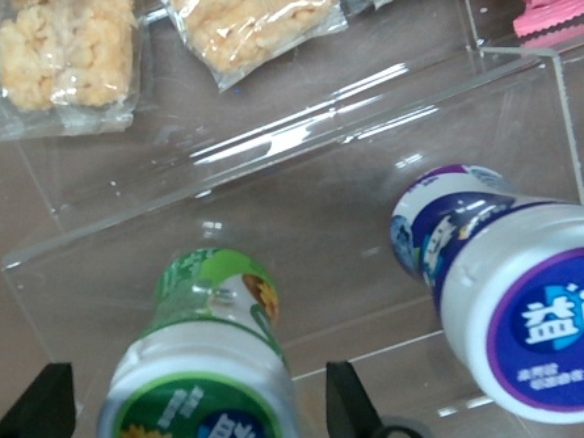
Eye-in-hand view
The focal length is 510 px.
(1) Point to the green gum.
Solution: 210,401
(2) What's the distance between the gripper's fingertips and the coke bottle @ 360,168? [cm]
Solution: Not in frame.
